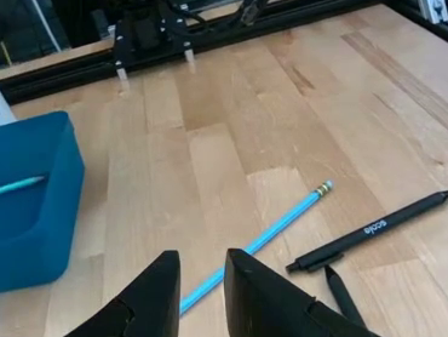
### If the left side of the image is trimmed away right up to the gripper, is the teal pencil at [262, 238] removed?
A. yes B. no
B

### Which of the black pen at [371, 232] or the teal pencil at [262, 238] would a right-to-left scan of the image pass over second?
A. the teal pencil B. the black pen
A

